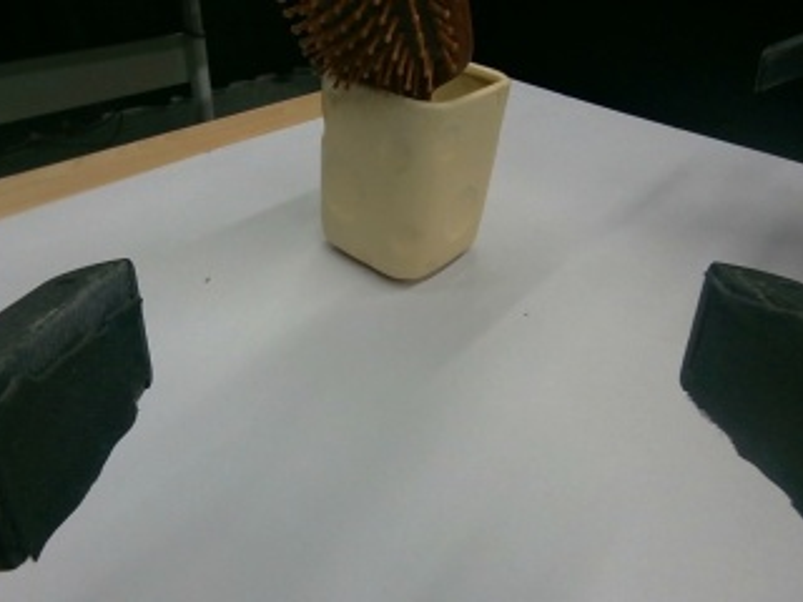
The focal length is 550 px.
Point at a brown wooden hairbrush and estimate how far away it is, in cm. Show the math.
Position in the image: (390, 43)
Edges: (304, 50), (470, 50)
Size in pixels = 470 - 304 = 166 px
Real size ≈ 8.0 cm
Distance = focal length · real size / size in pixels = 550 · 8.0 / 166 = 26.5 cm
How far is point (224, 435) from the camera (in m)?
0.235
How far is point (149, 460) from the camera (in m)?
0.222
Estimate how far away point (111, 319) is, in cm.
7.7
